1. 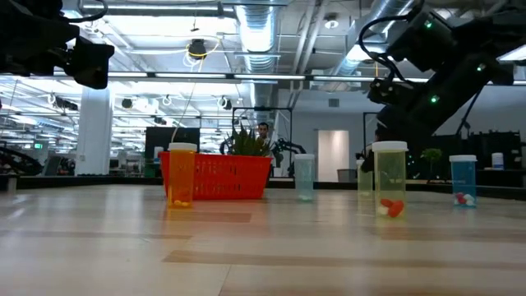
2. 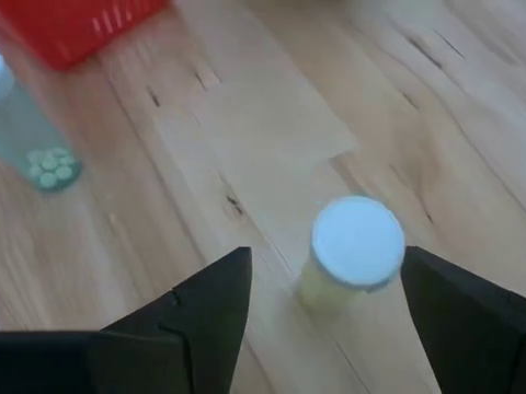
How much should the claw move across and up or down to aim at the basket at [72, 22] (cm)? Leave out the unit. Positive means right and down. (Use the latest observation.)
(-12.0, -7.6)

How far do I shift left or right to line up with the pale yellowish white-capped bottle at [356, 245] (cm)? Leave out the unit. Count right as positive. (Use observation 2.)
+0.6

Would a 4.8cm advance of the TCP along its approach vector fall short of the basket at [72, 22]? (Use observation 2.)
yes

